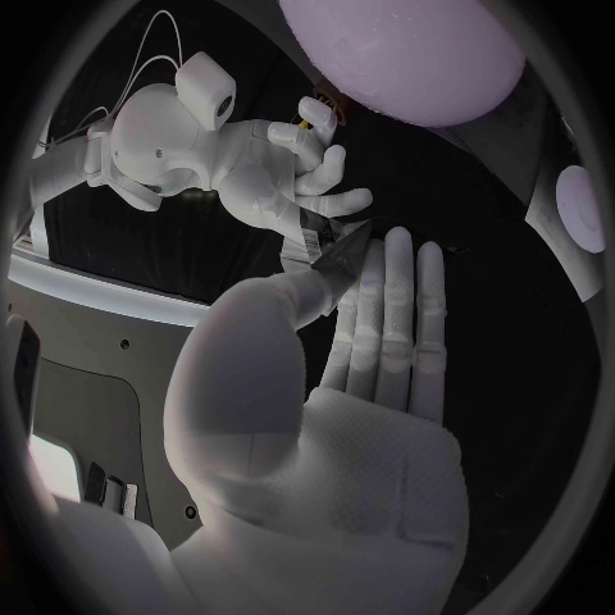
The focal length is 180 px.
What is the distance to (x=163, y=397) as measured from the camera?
36.31 inches

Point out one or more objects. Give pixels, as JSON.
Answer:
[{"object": "dark packet", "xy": [336, 250]}]
